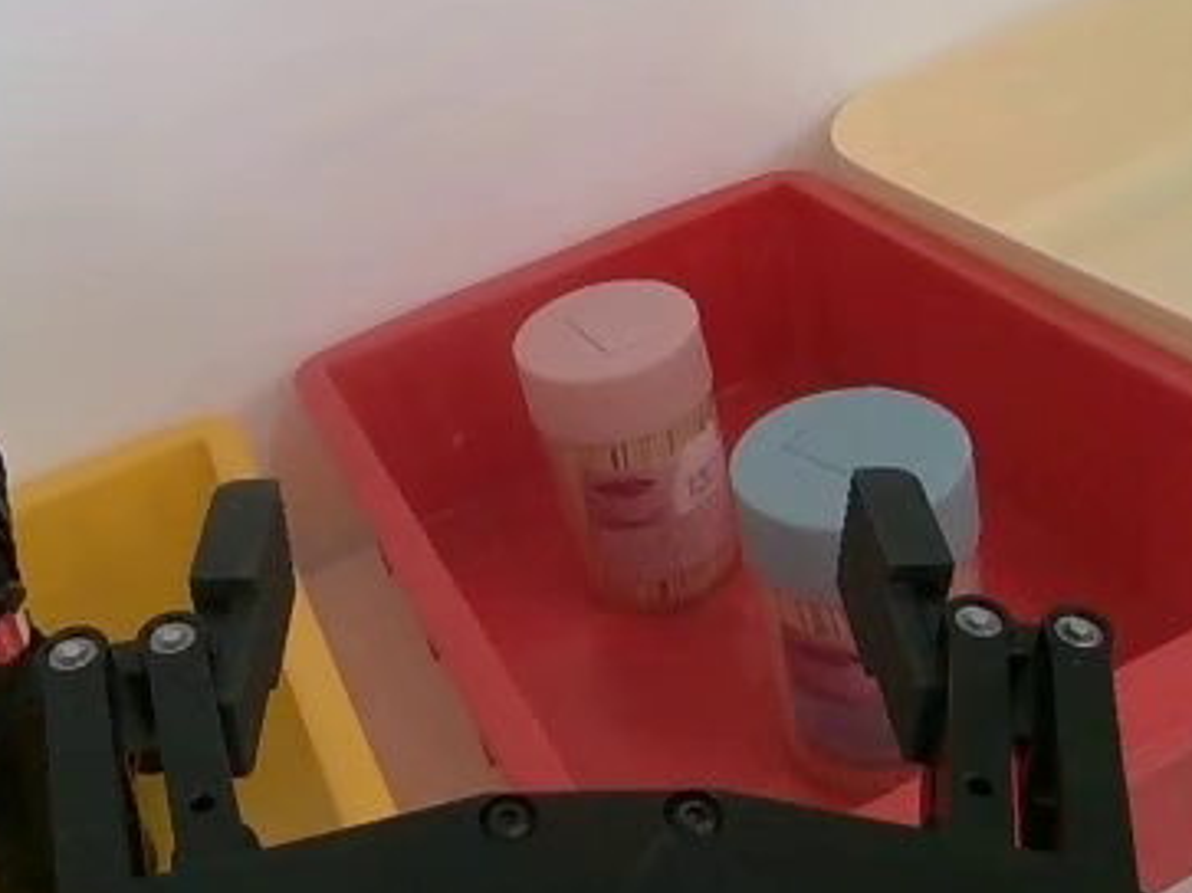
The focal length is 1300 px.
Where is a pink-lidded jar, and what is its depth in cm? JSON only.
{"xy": [615, 372], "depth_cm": 33.1}
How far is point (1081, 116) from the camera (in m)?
0.488
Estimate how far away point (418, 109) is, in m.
0.398
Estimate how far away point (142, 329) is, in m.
0.391
